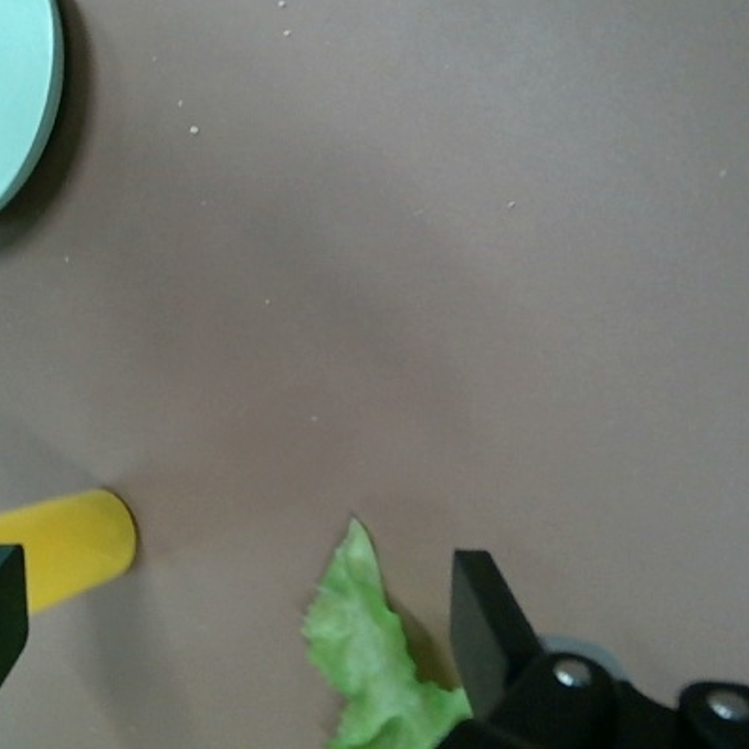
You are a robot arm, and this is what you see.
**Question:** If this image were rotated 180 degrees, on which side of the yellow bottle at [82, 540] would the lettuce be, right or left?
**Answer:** left

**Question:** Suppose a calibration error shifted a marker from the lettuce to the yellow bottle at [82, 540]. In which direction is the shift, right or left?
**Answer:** left

